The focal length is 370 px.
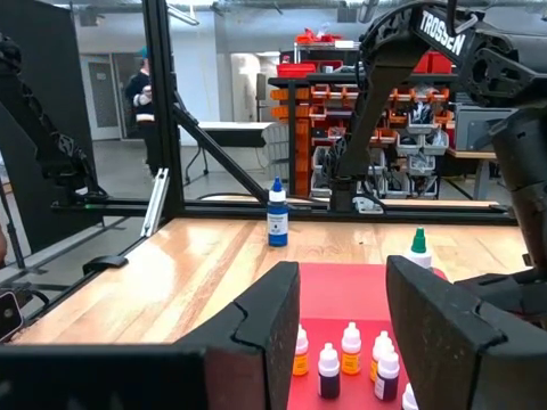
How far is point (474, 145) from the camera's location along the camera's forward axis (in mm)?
2045

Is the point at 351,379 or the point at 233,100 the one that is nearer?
the point at 351,379

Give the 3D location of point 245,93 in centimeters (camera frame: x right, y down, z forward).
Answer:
(-35.0, -143.9, 480.9)

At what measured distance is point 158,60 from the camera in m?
0.72

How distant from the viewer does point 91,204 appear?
0.89 meters

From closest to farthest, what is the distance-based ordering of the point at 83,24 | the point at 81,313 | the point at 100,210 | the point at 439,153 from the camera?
the point at 81,313, the point at 100,210, the point at 439,153, the point at 83,24

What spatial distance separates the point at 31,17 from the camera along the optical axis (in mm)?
2576

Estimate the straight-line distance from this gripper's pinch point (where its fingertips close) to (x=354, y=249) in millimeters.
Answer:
516

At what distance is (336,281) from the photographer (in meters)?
0.41

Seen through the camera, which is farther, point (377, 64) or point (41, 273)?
point (41, 273)

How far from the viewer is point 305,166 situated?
8.426 feet

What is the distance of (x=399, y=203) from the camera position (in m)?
0.82

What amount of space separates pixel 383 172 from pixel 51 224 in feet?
7.89

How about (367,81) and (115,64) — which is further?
(115,64)

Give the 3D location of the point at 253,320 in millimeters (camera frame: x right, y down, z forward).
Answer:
(-3, 21, 67)

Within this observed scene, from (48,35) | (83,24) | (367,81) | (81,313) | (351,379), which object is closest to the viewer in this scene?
(351,379)

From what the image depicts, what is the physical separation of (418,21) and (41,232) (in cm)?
297.7

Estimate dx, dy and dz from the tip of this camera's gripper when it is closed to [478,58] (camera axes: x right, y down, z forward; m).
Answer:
(0.141, -0.135, 0.168)

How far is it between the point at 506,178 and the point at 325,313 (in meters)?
0.24

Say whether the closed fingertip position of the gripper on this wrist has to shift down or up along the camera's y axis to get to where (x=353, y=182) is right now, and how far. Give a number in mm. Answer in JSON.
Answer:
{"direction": "up", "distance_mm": 64}

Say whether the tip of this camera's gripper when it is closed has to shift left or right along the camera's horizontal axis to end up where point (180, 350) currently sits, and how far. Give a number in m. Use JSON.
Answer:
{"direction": "left", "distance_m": 0.030}

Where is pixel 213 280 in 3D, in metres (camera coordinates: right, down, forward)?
(-0.082, 0.106, 0.521)

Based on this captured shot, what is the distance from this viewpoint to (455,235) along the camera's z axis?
64.9 cm

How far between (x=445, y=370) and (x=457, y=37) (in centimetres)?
34.1

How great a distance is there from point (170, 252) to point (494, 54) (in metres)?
0.53

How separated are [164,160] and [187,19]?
456.8 cm

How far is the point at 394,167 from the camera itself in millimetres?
2302
